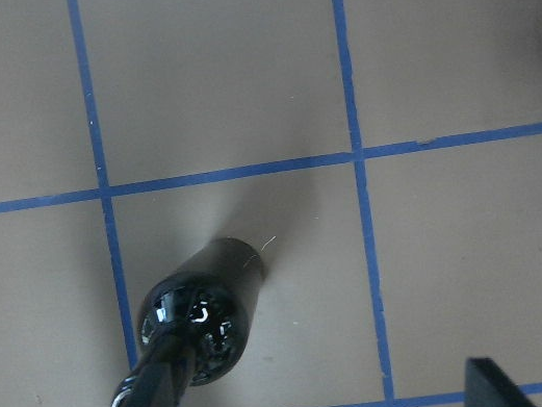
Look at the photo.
Input: Along the viewing direction, how far away is the point at 381,140? Give it in centimetres. Roughly is fine. Tell me briefly.
Output: The distance from the camera to the point at 381,140 is 43 cm.
Input: How far does the point at 87,193 lie from the point of view of this shot? Give it in centimetres. Roughly is fine. Tell me briefly.
Output: The distance from the camera to the point at 87,193 is 46 cm.
Input: Determine whether the point at 118,328 is located at a distance greater than 30 cm from the camera.
Output: yes
Input: What depth does the camera see the point at 58,174 at? Give it in centimetres. Roughly is fine. Tell me briefly.
Output: The range from the camera to the point at 58,174 is 46 cm.
Input: How far is the point at 88,275 from me, looking through this camera? Give it in centimetres. Roughly is fine. Tell me briefly.
Output: The estimated depth of the point at 88,275 from the camera is 47 cm.
Input: What's the as-the-crow-flies distance from the point at 381,140 to the point at 58,174? Give it in centimetres. Roughly is fine. Tell me briefly.
Output: Measured in 3D, the distance from the point at 381,140 to the point at 58,174 is 31 cm.
